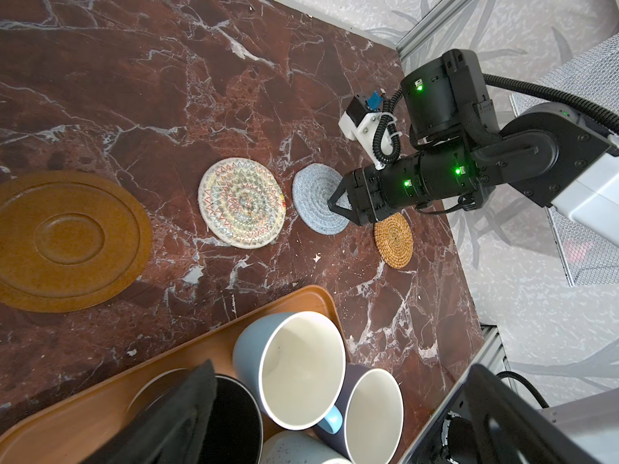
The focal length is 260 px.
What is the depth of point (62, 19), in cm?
24.8
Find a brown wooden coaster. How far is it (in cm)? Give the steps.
Pixel: (59, 241)
Edge pixels: (60, 171), (60, 311)
Apparent span = 311 - 171 = 140 px
Physical span ≈ 10.8 cm
Depth = focal length · physical span / apparent span = 260 · 10.8 / 140 = 20.1 cm
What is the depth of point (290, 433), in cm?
27.1
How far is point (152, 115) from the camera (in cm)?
27.9
